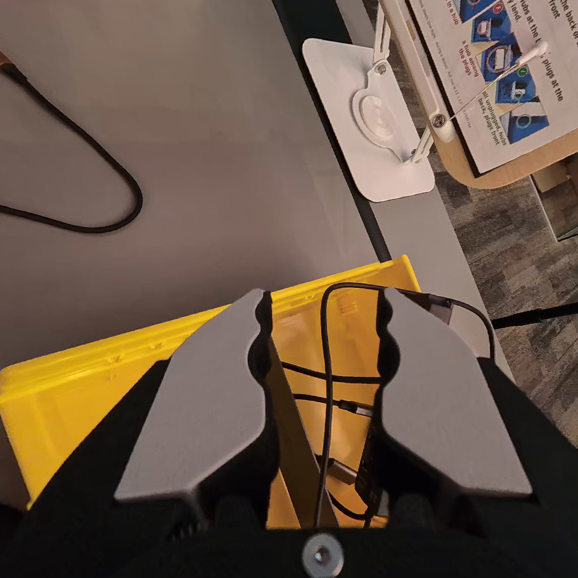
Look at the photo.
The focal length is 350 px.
What distance is the spot at (107, 214) from the camera at? I need it in inches. A rough figure will do.
12 inches.
What's the range from the camera to the spot at (215, 392)? I need it in inches. A rough figure will do.
3 inches.
Who's farther from the camera here, the spot at (401, 288) or the spot at (381, 188)?
The spot at (381, 188).
How far does the spot at (232, 397) lie from the point of view of this shot? I need it in inches. A rough figure will do.
3 inches.
Guess how far the spot at (469, 198) is from the lens. I need it in inches. A rough figure will do.
73 inches.
How far into the scene is the spot at (489, 374), counting from the camera? I need it in inches. A rough figure will do.
3 inches.
Distance from the spot at (401, 288) to the spot at (381, 188)? I need it in inches. A rough figure will do.
8 inches.
